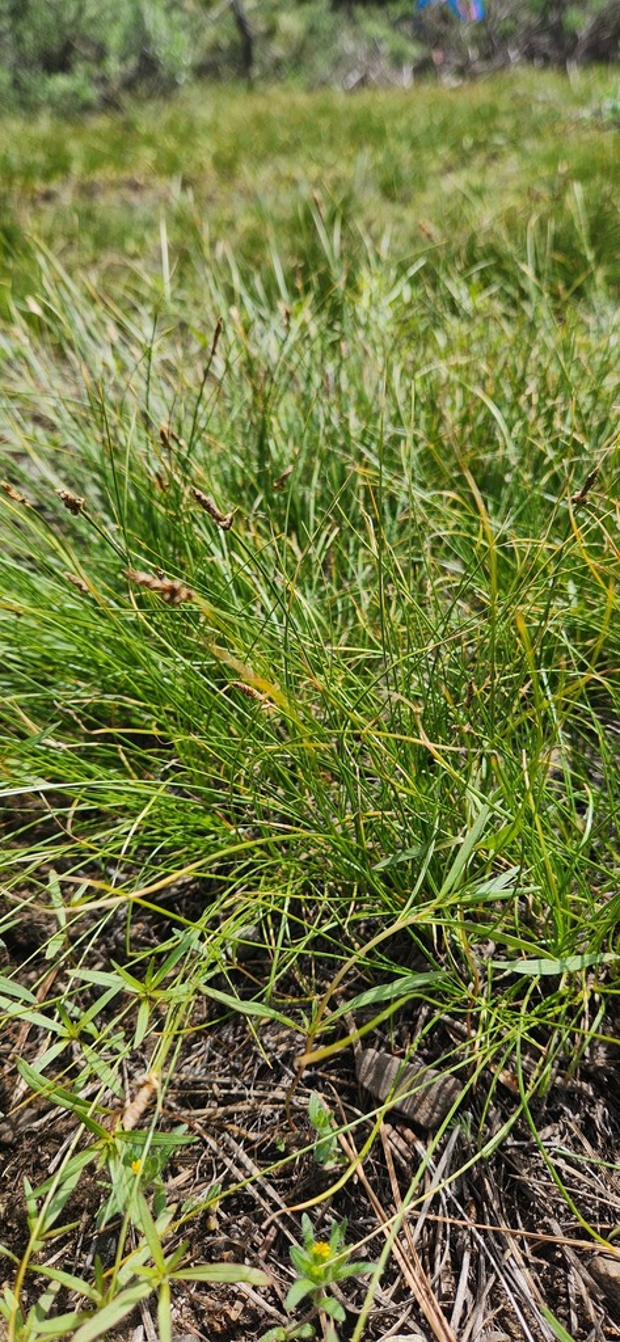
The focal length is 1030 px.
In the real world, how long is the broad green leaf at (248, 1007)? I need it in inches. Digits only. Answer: 1.6
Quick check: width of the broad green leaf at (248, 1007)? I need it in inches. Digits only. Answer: 0.2
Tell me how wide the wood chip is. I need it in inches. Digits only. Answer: 0.8
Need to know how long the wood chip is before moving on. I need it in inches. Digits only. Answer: 1.8
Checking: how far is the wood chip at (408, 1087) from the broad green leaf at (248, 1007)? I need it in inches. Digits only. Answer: 3.1
